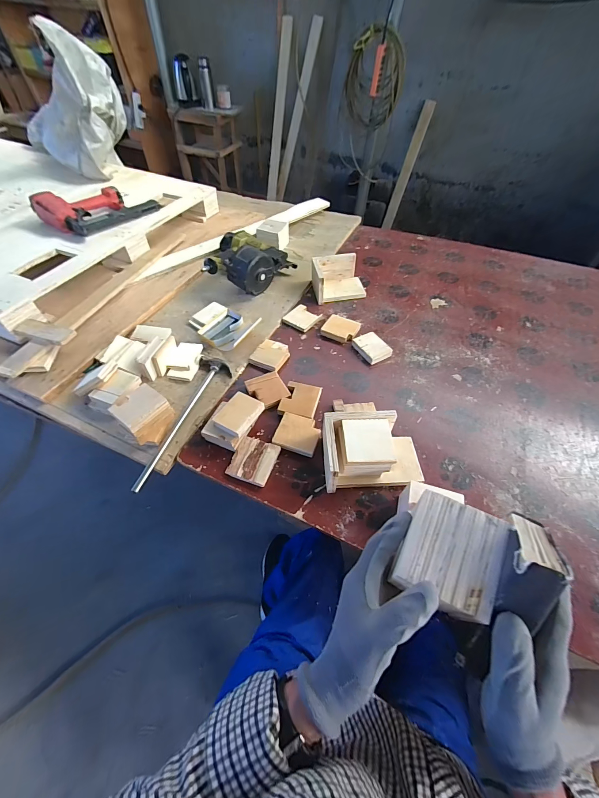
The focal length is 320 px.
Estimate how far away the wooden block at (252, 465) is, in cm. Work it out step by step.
Edge pixels: (262, 440), (244, 482)
Physical size ≈ 9.3 cm
Size in the image = sqrt((262 - 244)^2 + (482 - 440)^2) = 46 px
Distance = focal length * physical size / size in the image = 320 * 9.3 / 46 = 64.7 cm
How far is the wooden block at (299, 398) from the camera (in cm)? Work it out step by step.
Edge pixels: (280, 400), (317, 407)
Physical size ≈ 8.8 cm
Size in the image = sqrt((317 - 280)^2 + (407 - 400)^2) = 38 px
Distance = focal length * physical size / size in the image = 320 * 8.8 / 38 = 74.1 cm
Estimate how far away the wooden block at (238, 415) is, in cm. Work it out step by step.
Edge pixels: (252, 397), (223, 434)
Physical size ≈ 9.9 cm
Size in the image = sqrt((252 - 223)^2 + (434 - 397)^2) = 47 px
Distance = focal length * physical size / size in the image = 320 * 9.9 / 47 = 67.4 cm
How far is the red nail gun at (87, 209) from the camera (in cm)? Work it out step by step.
Edge pixels: (37, 216), (162, 207)
Physical size ≈ 40.4 cm
Size in the image = sqrt((162 - 37)^2 + (216 - 207)^2) = 125 px
Distance = focal length * physical size / size in the image = 320 * 40.4 / 125 = 103.4 cm
